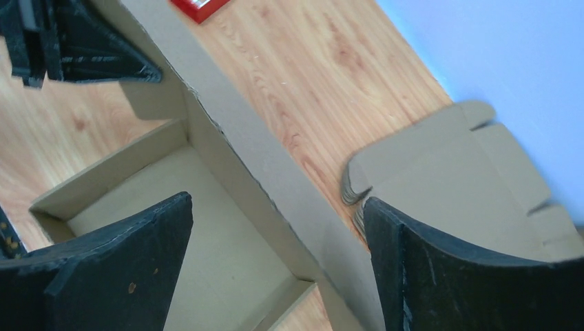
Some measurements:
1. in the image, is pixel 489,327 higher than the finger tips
no
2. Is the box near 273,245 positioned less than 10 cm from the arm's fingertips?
no
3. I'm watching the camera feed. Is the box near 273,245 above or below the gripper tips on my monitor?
below
